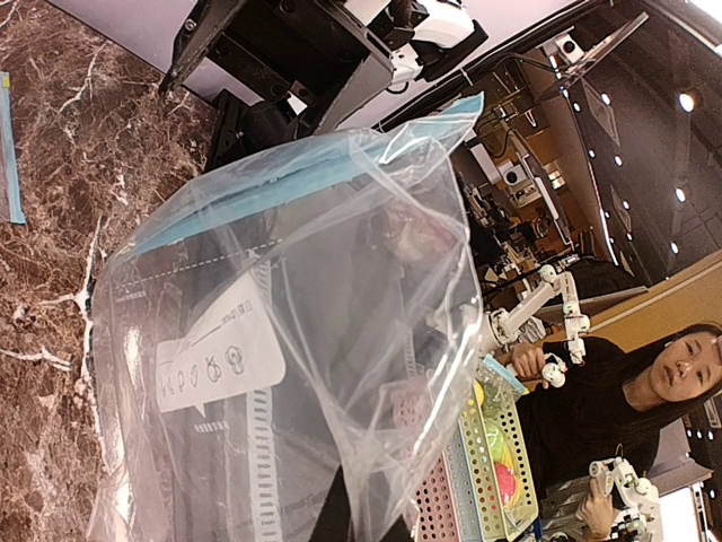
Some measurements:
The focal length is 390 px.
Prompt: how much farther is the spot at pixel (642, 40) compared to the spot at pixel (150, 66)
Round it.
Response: 87 in

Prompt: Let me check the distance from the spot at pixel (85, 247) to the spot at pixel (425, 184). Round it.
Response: 15 in

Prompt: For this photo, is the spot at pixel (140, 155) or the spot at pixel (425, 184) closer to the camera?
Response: the spot at pixel (425, 184)

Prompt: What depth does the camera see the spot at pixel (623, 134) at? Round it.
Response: 146 in

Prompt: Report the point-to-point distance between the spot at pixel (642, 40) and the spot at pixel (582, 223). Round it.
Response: 102 in

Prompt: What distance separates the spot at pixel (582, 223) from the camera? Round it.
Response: 182 in

